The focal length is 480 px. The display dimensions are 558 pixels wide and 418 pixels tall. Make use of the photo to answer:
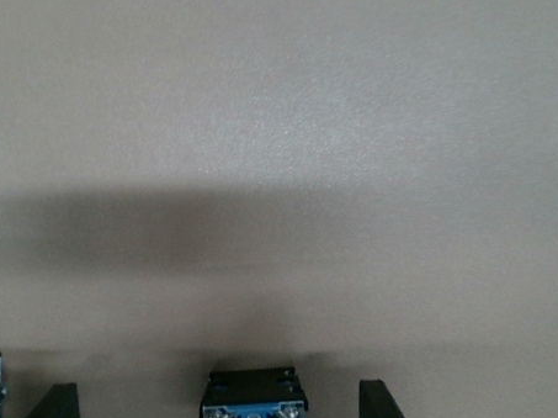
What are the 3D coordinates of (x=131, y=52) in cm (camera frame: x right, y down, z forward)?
(-5.4, -5.7, 17.0)

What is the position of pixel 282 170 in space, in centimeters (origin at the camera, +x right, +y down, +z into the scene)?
(0.1, -1.4, 17.8)

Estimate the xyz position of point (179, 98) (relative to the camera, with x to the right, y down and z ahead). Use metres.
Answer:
(-0.037, -0.040, 0.173)

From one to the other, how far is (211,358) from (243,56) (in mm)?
114

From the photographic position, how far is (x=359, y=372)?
0.608 ft

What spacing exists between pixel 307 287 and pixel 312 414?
0.05m

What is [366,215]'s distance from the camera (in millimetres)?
182

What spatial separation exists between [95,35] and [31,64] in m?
0.03

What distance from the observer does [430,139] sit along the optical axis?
0.18 metres

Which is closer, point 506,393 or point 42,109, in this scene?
point 42,109

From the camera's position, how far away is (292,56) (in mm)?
176

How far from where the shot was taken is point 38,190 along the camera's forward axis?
6.69 inches

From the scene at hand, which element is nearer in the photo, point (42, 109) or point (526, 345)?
point (42, 109)

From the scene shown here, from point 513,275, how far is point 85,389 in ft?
0.56

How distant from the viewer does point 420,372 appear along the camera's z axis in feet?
0.61

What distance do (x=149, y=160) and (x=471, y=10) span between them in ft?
0.43

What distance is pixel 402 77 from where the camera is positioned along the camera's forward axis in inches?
7.08

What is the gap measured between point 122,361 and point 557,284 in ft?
0.56

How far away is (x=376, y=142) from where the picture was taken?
0.18 meters

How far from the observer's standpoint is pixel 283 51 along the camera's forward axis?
0.17 m
